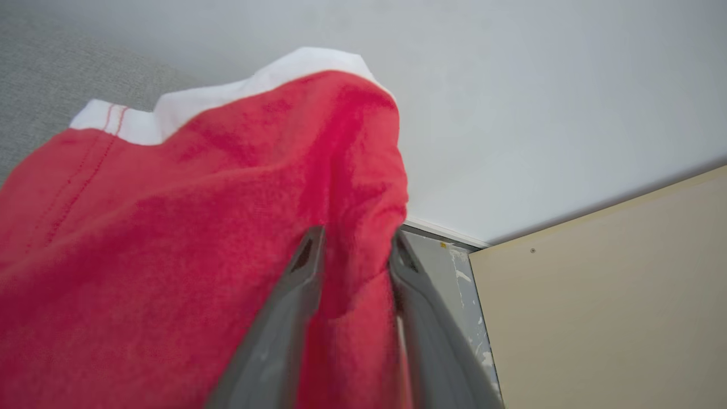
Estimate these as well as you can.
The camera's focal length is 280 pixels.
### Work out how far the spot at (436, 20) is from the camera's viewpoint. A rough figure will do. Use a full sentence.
Looking through the camera, the spot at (436, 20) is about 28 centimetres away.

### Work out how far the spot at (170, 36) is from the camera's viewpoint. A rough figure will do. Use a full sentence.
Looking through the camera, the spot at (170, 36) is about 29 centimetres away.

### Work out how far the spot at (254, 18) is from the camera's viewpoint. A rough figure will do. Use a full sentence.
Looking through the camera, the spot at (254, 18) is about 28 centimetres away.

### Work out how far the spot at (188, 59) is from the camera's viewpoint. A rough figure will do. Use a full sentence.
Looking through the camera, the spot at (188, 59) is about 31 centimetres away.

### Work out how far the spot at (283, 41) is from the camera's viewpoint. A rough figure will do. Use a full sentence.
Looking through the camera, the spot at (283, 41) is about 30 centimetres away.

